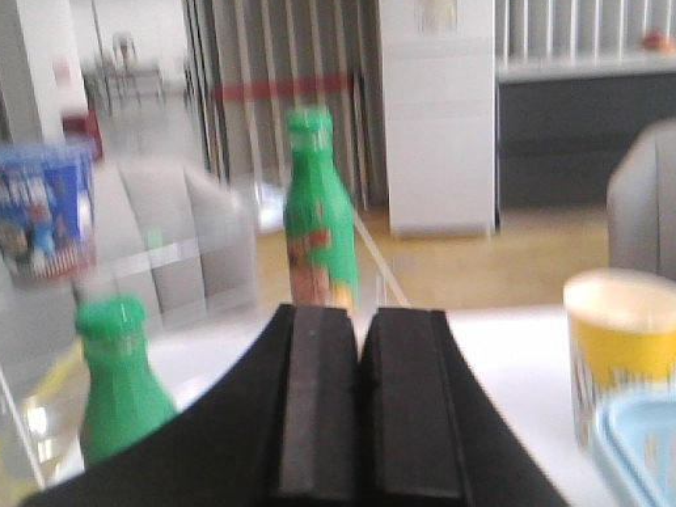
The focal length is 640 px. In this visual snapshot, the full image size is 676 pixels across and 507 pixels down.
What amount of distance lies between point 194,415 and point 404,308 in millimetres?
43

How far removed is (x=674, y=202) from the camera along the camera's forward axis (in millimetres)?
1679

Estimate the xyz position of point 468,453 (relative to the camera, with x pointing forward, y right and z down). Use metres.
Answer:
(0.077, 0.015, 0.023)

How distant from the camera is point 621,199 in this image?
165.9 cm

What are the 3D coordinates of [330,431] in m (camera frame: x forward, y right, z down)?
(0.083, -0.001, 0.022)

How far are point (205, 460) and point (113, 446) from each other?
15.38 inches

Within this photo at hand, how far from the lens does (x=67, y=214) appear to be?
519 mm

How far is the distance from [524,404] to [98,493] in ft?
2.597

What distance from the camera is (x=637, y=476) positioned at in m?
0.406

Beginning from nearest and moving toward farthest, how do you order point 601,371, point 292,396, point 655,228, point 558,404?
point 292,396, point 601,371, point 558,404, point 655,228

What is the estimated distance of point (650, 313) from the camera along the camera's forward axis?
0.653 metres

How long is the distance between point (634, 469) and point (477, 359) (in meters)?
0.491

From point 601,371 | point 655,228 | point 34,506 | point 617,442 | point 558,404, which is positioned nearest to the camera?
point 34,506

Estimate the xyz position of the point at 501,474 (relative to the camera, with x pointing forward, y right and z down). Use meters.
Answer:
(0.075, 0.019, 0.025)

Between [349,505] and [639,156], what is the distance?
178.2cm

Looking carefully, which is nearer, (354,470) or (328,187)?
(354,470)

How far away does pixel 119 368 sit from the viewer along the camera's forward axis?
422 mm

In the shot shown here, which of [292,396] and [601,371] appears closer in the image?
[292,396]

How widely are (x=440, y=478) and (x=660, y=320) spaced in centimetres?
63.5

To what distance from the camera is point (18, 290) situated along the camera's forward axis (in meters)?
0.523

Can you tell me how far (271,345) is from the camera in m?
0.099

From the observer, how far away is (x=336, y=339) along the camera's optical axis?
0.343 ft

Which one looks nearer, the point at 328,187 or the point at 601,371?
the point at 328,187
